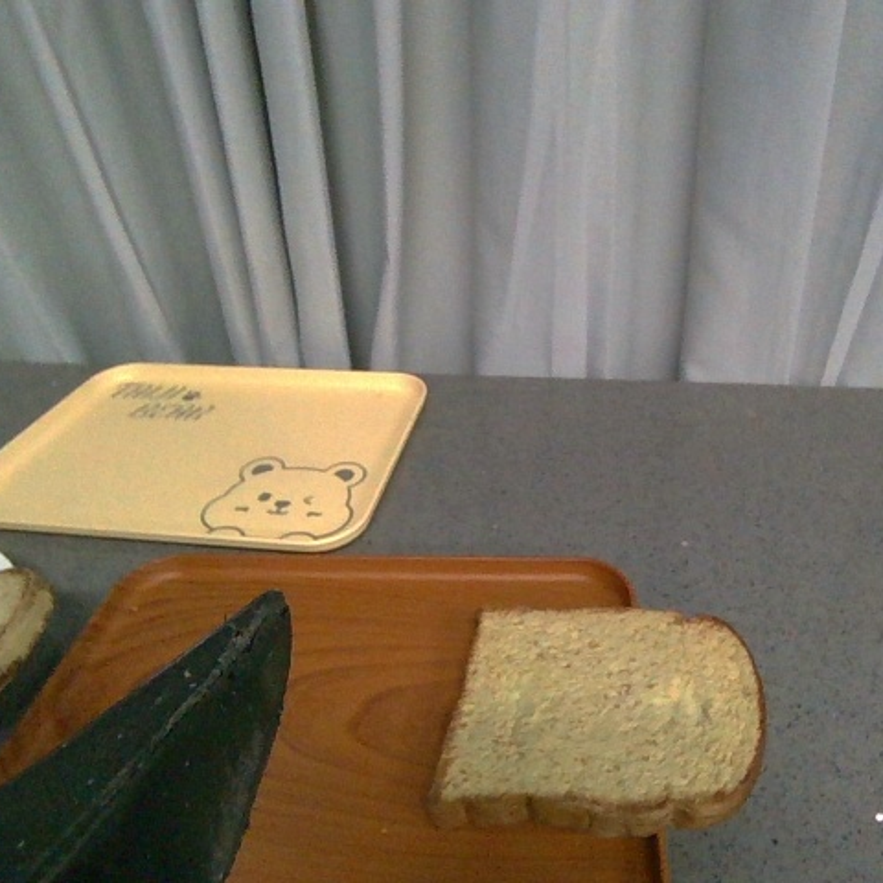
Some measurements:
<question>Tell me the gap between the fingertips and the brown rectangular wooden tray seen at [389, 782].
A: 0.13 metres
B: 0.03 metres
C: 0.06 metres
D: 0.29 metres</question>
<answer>D</answer>
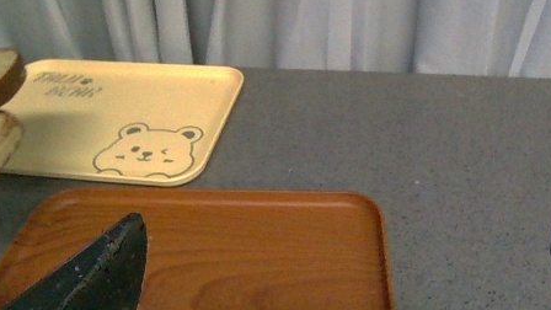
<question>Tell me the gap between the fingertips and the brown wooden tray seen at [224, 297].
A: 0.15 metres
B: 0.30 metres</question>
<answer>B</answer>
